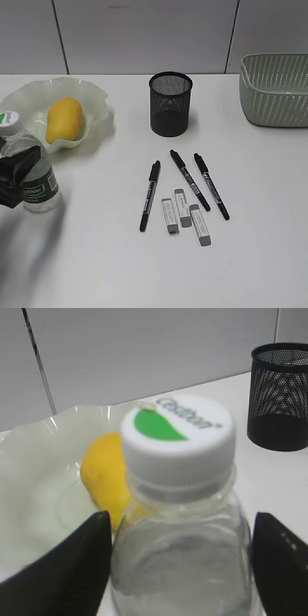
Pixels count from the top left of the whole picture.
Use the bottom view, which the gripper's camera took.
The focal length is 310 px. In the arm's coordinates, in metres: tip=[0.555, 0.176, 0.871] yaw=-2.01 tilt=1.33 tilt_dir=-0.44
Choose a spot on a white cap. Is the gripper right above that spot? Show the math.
White cap: pixel (177, 436)
Going straight down, the gripper lands at: (181, 543)
Offset right in the image ≈ 0.000 m
Offset up in the image ≈ -0.012 m (measured parallel to the ground, though from here the point appears above the landing spot)
Image right, in the arm's axes = (cos(yaw), sin(yaw)) = (cos(-2.01), sin(-2.01)) = (-0.425, -0.905)
Image up, in the arm's axes = (-sin(yaw), cos(yaw)) = (0.905, -0.425)
Move = offset right × image right + offset up × image up = 0.000 × (-0.425, -0.905) + (-0.012) × (0.905, -0.425) = (-0.011, 0.005) m
Goal = tip + move = (0.555, 0.176) + (-0.011, 0.005) = (0.544, 0.181) m
Distance to move = √((-0.011)² + 0.005²) = 0.012 m
Lined up (within 0.02 m)? 0.012 < 0.02, so yes
